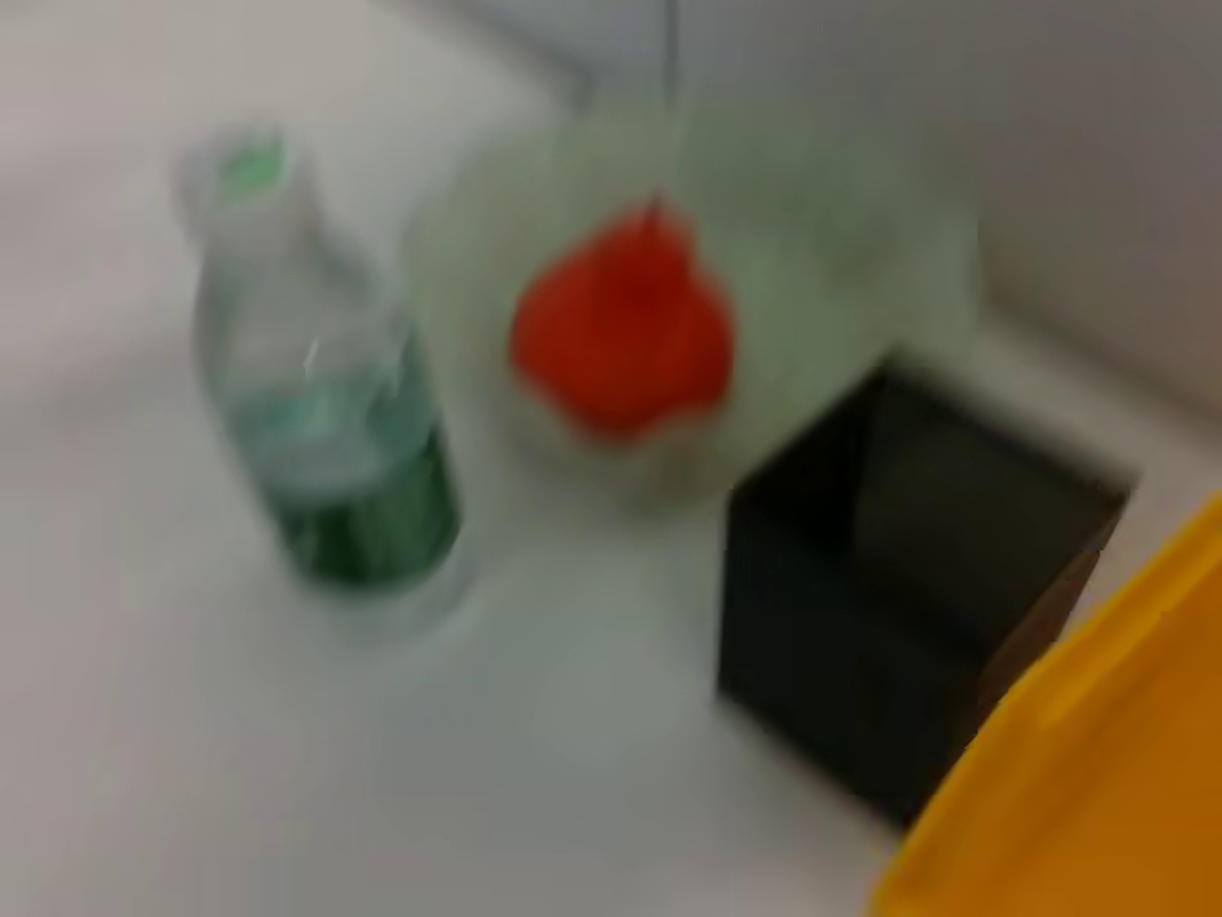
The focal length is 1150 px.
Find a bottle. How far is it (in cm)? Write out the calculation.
Pixel: (308, 354)
Endpoints: (217, 411), (409, 323)
Size in the image = sqrt((409 - 217)^2 + (411 - 323)^2) = 211 px
Real size ≈ 5.4 cm
Depth = focal length * real size / size in the image = 1150 * 5.4 / 211 = 29.4 cm
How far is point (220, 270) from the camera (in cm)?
27.9
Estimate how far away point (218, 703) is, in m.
0.36
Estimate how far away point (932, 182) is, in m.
0.48
